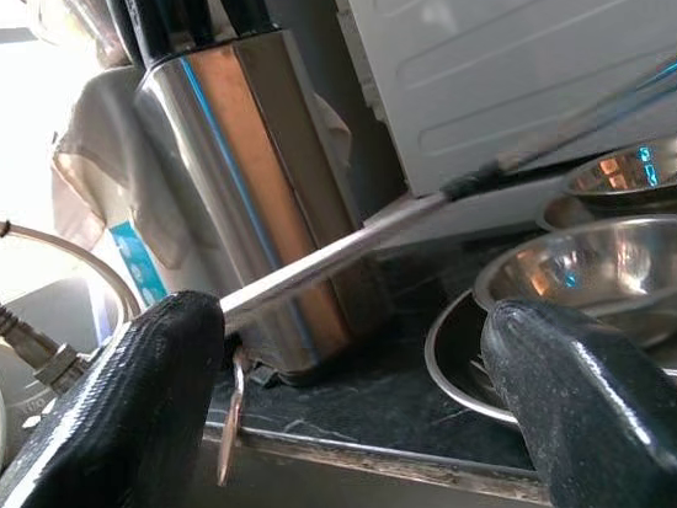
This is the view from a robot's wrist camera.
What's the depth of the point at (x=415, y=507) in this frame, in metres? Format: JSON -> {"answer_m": 0.252}
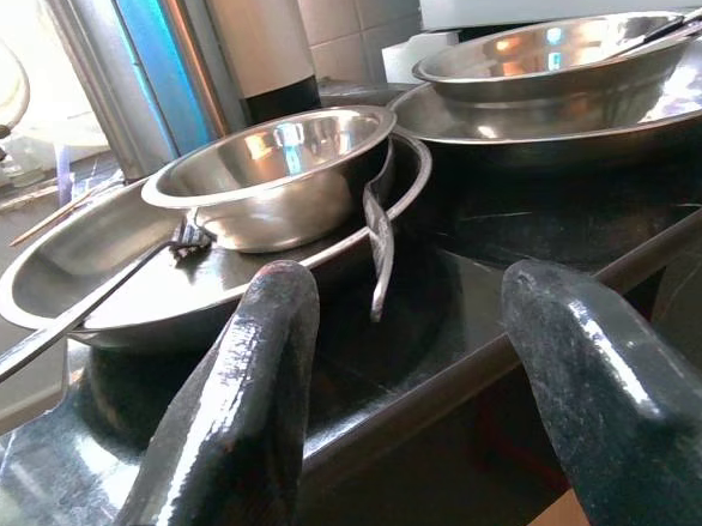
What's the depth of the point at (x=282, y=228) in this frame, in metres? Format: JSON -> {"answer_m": 0.213}
